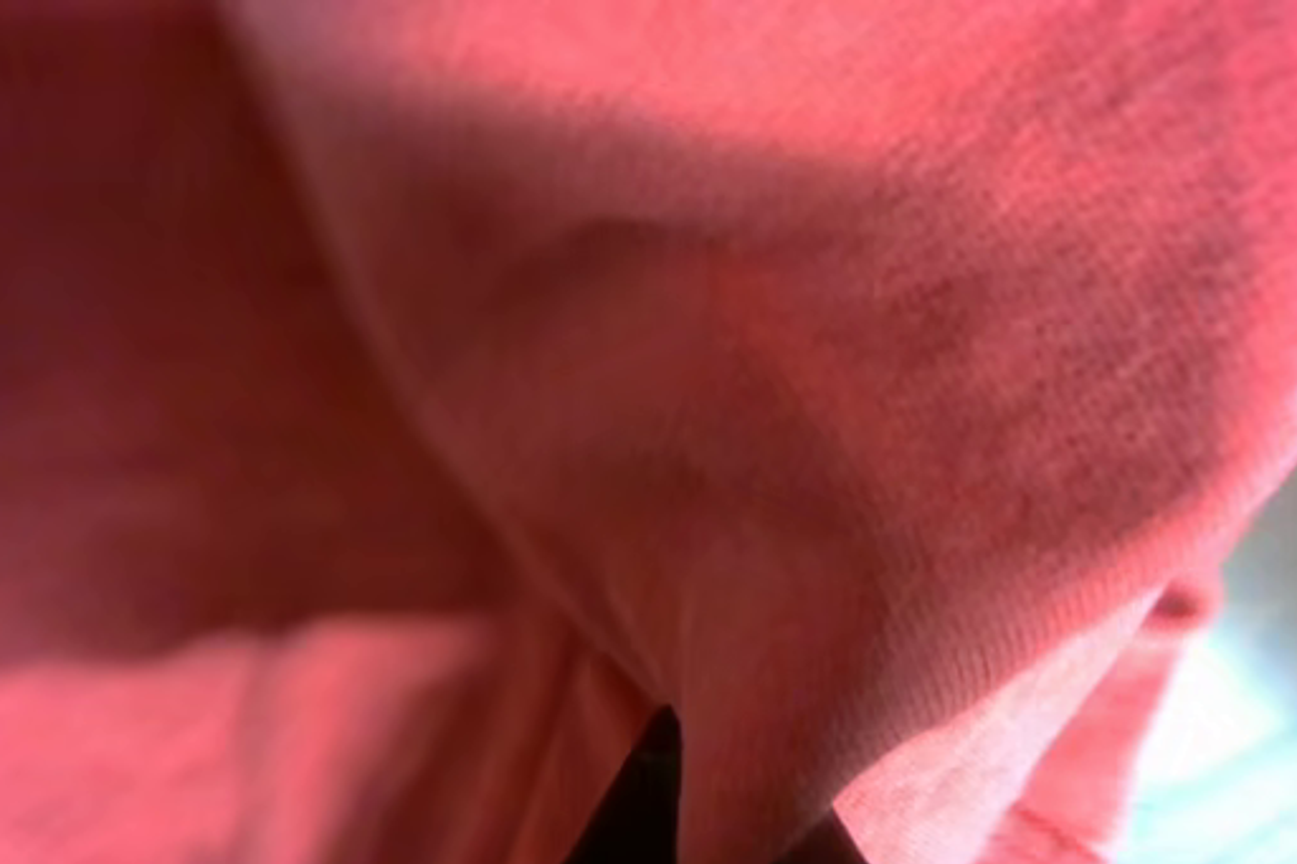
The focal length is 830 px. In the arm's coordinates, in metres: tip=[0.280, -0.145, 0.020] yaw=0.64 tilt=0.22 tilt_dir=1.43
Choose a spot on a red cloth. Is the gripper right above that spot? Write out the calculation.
Red cloth: pixel (550, 366)
Where the gripper would land: (696, 689)
Offset right in the image: about -0.017 m
Offset up in the image: about 0.040 m
Image right, in the arm's axes = (cos(yaw), sin(yaw)) = (cos(0.64), sin(0.64)) = (0.802, 0.597)
Image up, in the arm's axes = (-sin(yaw), cos(yaw)) = (-0.597, 0.802)
Move = offset right * image right + offset up * image up = -0.017 * (0.802, 0.597) + 0.040 * (-0.597, 0.802) = (-0.038, 0.022) m
Target = tip + move = (0.280, -0.145) + (-0.038, 0.022) = (0.242, -0.123) m
Length of the move = sqrt((-0.038)^2 + 0.022^2) = 0.044 m
Lined up (within 0.02 m)? 0.044 >= 0.02, so no
